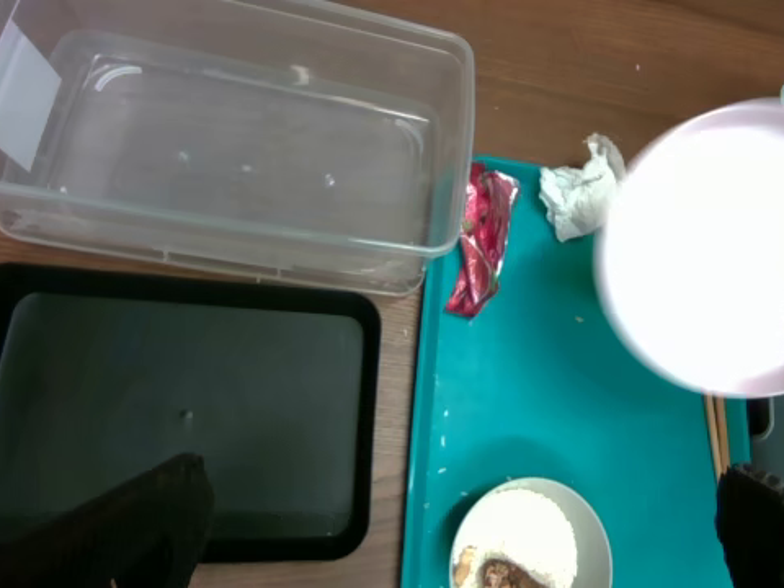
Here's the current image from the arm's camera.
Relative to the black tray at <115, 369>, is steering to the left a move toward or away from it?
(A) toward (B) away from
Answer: A
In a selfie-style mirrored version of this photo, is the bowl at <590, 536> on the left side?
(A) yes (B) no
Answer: A
